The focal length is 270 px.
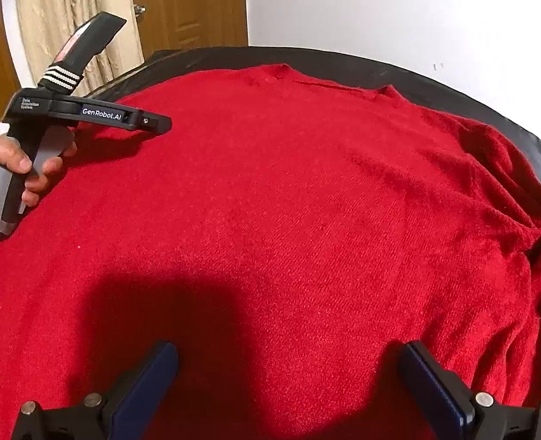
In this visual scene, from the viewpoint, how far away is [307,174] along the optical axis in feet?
0.576

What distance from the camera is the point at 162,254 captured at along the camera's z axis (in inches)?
5.19

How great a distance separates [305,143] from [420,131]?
12.2 cm

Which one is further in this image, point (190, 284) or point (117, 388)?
point (190, 284)

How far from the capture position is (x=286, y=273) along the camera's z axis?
12.4 cm

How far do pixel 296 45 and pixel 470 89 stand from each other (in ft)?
3.584

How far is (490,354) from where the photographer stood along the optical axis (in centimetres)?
8.4

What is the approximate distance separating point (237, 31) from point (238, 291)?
1.878 m

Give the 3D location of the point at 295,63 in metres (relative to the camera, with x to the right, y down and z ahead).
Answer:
(0.037, -0.264, 0.393)

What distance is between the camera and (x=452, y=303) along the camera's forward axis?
104 mm

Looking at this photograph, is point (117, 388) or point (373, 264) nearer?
point (117, 388)

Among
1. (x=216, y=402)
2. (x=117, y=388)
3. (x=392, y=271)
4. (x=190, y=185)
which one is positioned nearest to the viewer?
(x=117, y=388)

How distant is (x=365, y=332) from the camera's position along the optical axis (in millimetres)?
103

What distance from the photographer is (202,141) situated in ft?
0.677

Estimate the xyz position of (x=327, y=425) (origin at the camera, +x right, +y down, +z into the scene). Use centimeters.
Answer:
(2.0, 7.6, 7.7)

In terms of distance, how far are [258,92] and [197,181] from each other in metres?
0.157

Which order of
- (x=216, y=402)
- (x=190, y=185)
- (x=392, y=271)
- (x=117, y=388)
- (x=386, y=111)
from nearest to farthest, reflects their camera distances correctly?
(x=117, y=388), (x=216, y=402), (x=392, y=271), (x=190, y=185), (x=386, y=111)

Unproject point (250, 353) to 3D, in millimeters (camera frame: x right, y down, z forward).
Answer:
(-9, 53, 98)

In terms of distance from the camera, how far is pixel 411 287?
11.4cm

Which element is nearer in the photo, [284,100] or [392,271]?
[392,271]

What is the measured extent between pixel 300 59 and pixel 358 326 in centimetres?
44.9

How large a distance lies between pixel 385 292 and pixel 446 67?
5.277 ft

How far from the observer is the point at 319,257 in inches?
5.10
